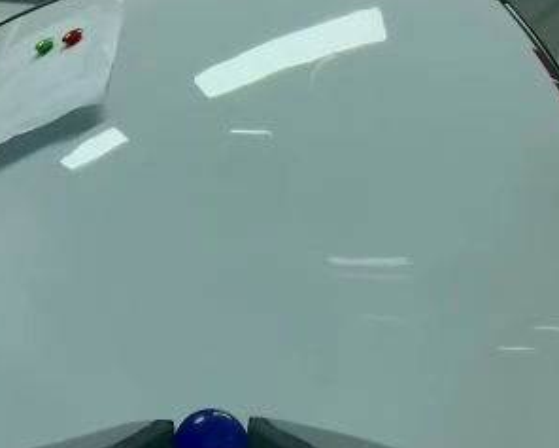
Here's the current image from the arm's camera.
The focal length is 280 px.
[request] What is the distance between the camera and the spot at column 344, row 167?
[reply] 6.8 inches.
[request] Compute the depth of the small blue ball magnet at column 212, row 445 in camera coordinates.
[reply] 3.3 inches.
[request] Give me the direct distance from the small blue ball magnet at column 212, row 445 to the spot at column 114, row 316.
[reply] 3.2 inches.
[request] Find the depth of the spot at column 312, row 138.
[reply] 7.2 inches.
